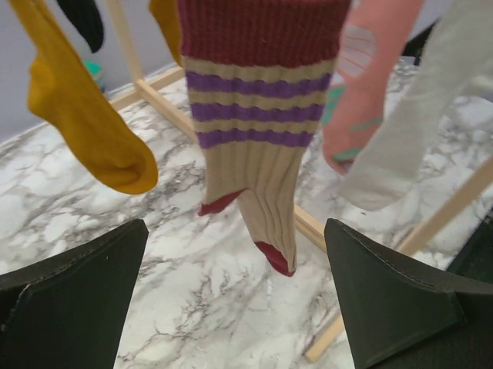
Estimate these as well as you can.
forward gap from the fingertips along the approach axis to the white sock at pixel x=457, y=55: 12 centimetres
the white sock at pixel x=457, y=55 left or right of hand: right
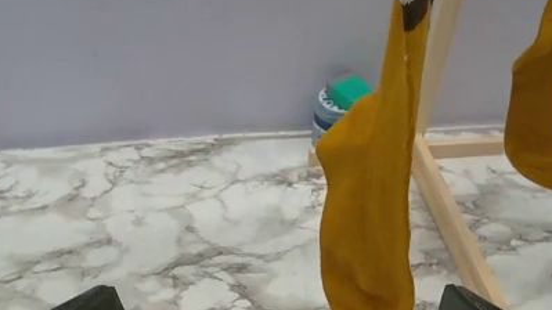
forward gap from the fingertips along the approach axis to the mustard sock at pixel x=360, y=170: 12 centimetres
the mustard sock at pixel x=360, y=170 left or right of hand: right
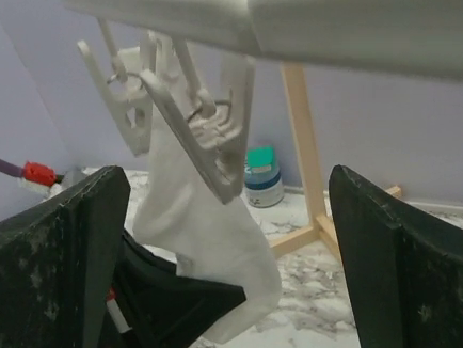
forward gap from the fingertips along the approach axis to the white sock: 6 centimetres
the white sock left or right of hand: left
